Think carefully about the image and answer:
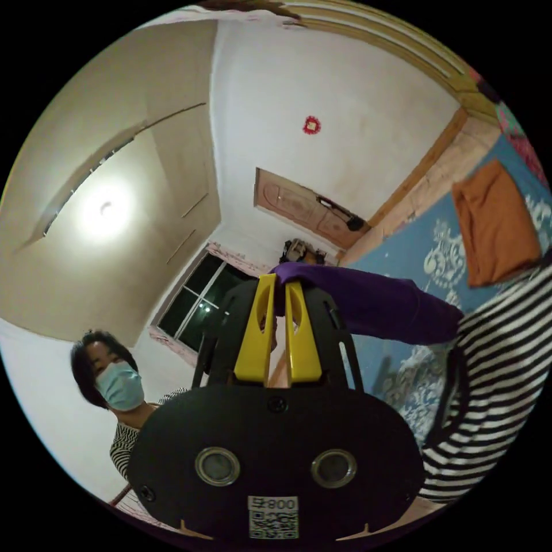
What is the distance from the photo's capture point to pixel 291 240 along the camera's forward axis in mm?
3810

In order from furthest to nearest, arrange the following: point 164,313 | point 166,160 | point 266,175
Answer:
point 164,313 > point 266,175 > point 166,160

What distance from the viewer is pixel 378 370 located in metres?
0.52

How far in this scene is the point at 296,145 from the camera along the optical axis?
1877mm

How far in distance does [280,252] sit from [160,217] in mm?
3005

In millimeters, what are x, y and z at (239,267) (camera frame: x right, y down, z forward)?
(-922, -367, 4055)

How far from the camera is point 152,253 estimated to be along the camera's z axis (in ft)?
8.51

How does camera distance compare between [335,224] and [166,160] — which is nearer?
[166,160]

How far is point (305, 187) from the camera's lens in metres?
2.53

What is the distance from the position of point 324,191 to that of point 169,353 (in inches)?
180.62

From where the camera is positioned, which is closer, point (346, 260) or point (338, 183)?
point (338, 183)

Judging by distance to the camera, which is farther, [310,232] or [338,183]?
[310,232]

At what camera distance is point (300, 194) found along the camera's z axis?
2.71 metres

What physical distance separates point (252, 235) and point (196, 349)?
10.888ft

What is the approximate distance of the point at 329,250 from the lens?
3.56m

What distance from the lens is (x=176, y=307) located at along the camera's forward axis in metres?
3.71

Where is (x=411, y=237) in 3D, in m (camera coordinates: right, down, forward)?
(0.713, -0.227, 0.648)

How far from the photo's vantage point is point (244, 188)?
309.2 centimetres

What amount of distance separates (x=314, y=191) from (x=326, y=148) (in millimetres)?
809

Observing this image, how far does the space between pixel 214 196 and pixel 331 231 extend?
2838 millimetres

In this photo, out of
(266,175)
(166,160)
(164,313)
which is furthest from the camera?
(164,313)

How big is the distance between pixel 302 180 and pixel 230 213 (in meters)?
2.27

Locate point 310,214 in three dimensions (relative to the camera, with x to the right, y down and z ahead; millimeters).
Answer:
(690, -1338, 3022)
